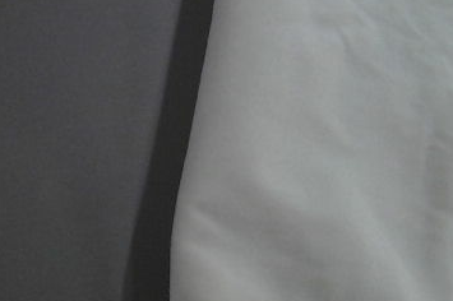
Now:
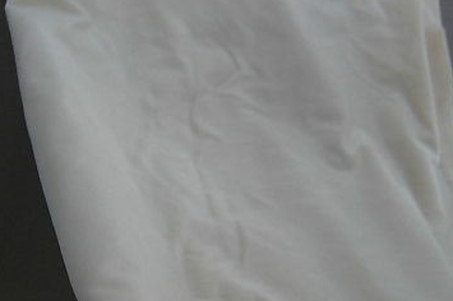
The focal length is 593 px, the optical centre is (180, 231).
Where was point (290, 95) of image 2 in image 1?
out of view
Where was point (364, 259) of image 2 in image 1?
out of view
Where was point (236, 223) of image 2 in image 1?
out of view
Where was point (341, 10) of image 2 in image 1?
out of view
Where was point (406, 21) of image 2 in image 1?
out of view
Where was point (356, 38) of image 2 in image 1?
out of view
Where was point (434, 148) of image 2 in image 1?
out of view
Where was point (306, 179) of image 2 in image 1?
out of view
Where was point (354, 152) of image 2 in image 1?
out of view
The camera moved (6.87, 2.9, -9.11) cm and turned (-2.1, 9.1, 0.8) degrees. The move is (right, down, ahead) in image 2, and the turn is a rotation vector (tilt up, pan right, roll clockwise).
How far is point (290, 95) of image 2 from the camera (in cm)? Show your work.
Match in image 1: out of view, so can't triangulate
Estimated depth: about 31.6 cm
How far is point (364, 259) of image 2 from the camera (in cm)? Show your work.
Match in image 1: out of view, so can't triangulate
Estimated depth: about 31.9 cm
